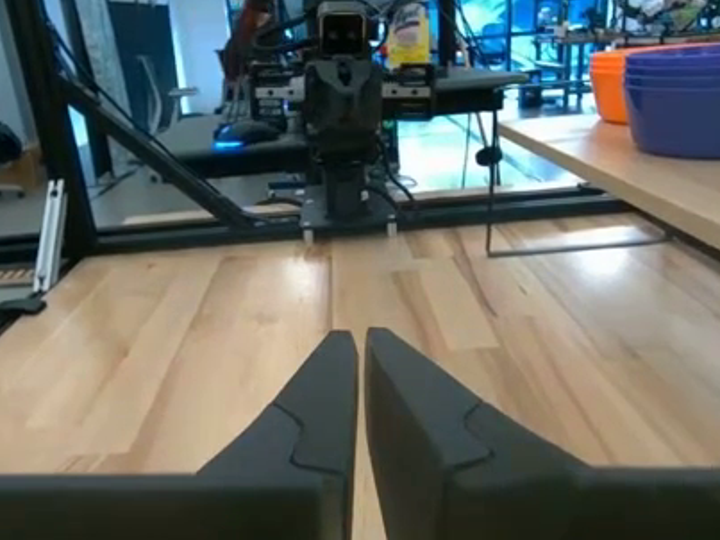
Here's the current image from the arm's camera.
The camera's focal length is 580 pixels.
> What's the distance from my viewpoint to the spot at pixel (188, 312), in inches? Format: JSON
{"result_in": 22.5}
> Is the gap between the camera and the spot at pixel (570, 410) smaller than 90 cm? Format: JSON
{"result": true}
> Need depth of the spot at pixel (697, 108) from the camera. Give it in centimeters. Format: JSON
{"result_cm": 38.1}
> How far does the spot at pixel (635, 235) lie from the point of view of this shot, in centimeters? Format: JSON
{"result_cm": 69.2}
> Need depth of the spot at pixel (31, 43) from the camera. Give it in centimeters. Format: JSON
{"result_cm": 64.1}
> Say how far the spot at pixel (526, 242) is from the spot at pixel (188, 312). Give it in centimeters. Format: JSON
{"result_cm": 38.8}
